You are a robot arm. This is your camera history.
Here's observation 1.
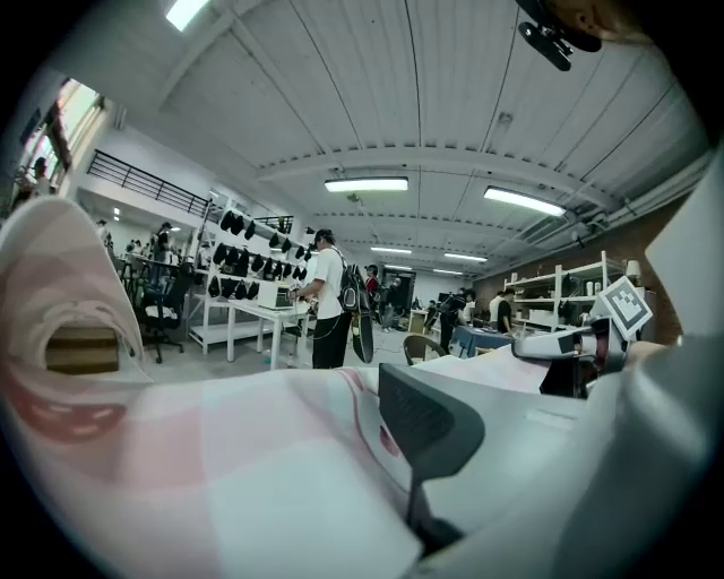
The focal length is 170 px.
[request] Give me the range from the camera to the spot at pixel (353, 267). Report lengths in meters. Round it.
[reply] 1.4 m
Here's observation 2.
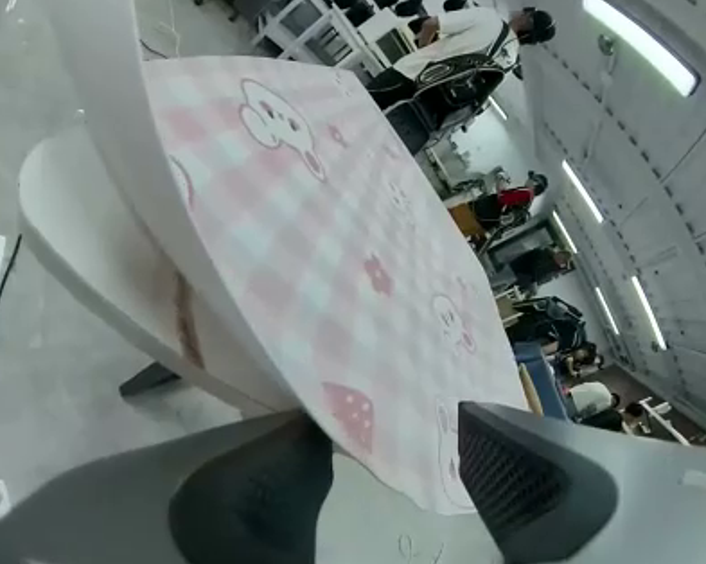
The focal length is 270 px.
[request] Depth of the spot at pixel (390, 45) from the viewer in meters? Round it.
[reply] 1.3 m
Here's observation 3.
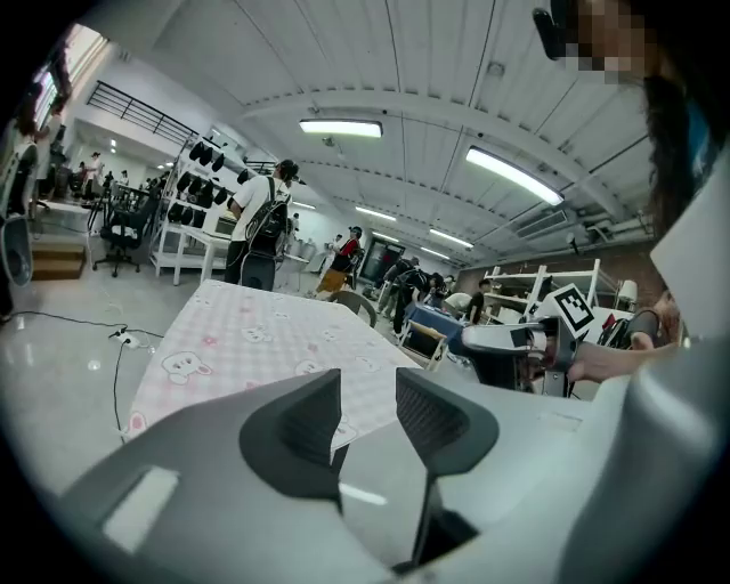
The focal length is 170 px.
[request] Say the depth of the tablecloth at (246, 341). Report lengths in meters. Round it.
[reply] 0.4 m
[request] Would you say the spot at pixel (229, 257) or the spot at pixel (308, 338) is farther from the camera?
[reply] the spot at pixel (229, 257)
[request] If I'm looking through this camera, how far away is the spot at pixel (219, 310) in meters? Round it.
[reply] 0.4 m
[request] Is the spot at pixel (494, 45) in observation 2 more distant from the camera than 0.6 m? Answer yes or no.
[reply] yes
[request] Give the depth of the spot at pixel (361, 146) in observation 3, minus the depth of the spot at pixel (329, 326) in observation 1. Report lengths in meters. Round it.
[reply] 1.2 m
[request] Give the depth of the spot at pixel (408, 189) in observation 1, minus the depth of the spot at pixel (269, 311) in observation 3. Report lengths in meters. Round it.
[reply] 1.9 m
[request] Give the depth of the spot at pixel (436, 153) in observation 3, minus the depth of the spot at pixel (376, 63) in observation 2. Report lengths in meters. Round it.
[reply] 0.7 m
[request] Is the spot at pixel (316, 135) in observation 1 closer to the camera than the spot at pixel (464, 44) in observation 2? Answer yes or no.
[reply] no
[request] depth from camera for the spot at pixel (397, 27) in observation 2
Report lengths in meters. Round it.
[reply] 1.2 m
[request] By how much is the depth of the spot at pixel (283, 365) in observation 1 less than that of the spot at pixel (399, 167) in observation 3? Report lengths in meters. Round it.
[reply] 0.9 m
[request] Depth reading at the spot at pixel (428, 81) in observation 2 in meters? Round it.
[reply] 0.9 m
